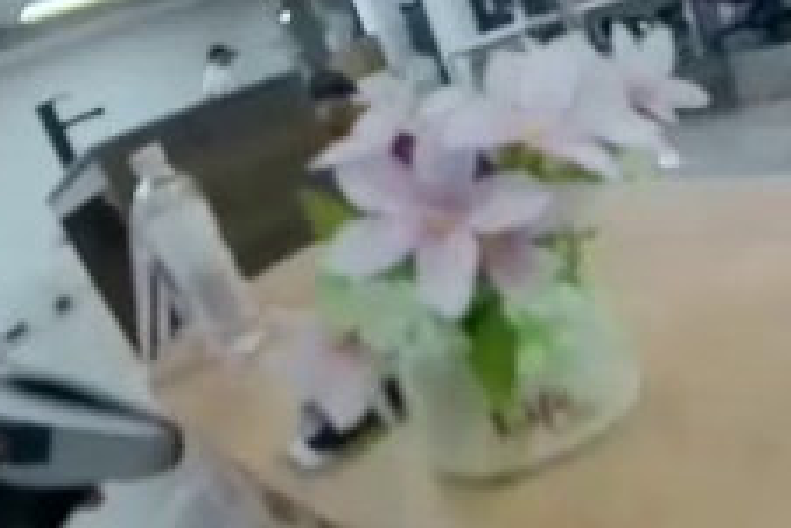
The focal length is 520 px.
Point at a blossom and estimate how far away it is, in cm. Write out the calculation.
Pixel: (435, 211)
Endpoints: (338, 180), (537, 257)
Span in pixels = sqrt((537 - 338)^2 + (257 - 180)^2) = 213 px
Actual span: about 7.9 cm
Depth = focal length * actual span / span in pixels = 520 * 7.9 / 213 = 19.3 cm
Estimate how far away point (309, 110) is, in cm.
107.8
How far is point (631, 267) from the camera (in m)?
0.427
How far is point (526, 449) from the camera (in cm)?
24.9
